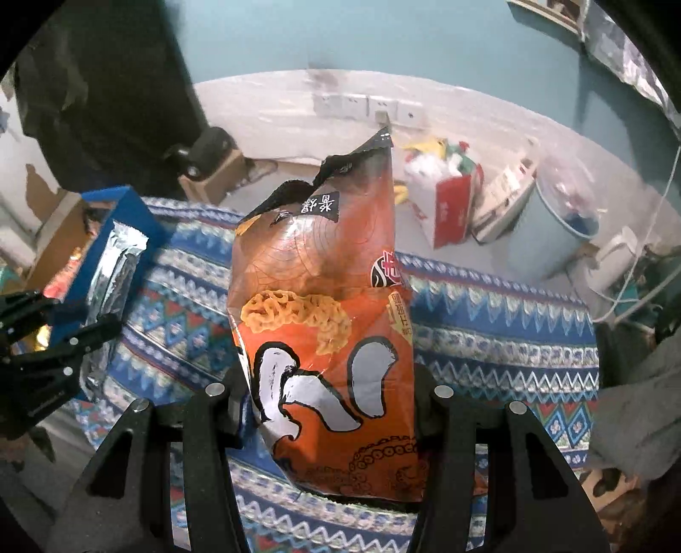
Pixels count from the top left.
Looking through the camera, the surface at (351, 352) is about 76 millimeters away.
From the viewpoint of this photo, the surface at (492, 361) is 237 millimeters away.
In camera coordinates, the surface at (323, 339) has a depth of 78 millimeters.
The 3D distance between the surface at (407, 208) and the surface at (323, 339) comes to 825 millimeters.
